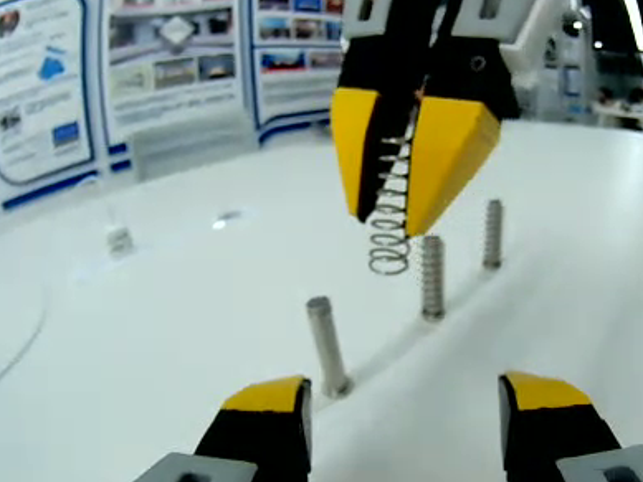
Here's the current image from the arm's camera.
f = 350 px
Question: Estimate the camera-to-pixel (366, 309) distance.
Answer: 0.247 m

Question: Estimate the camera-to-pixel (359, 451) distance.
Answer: 0.140 m

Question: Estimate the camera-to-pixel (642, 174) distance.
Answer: 0.453 m

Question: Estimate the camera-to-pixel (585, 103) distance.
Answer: 2.415 m

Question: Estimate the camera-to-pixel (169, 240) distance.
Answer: 0.436 m

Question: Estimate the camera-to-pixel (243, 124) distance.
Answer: 1.108 m

